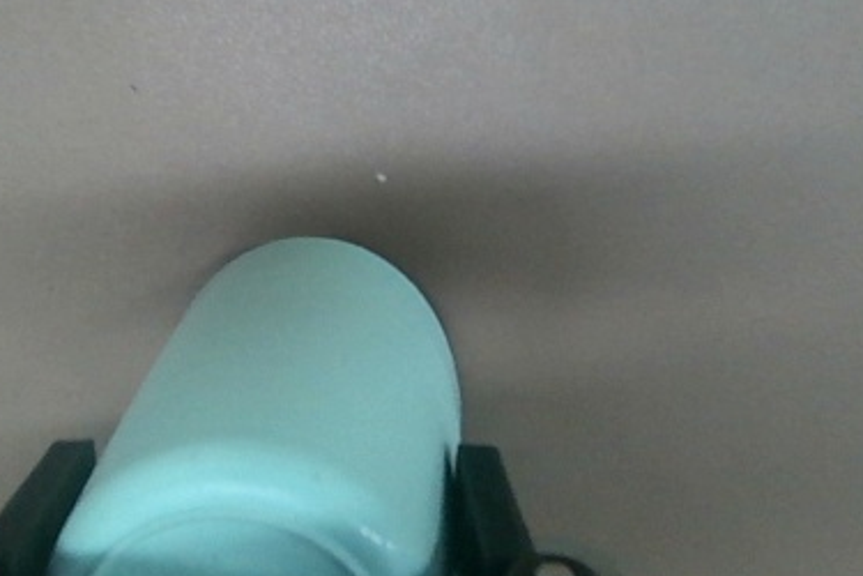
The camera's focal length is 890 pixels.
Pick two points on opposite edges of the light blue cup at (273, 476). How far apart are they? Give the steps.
Physical size ≈ 5.3 cm
Opposite edges: (95, 476), (445, 476)
Apparent size = 445 − 95 = 350 px
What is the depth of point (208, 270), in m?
0.201
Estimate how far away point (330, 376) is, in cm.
14.3
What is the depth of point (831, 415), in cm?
19.1
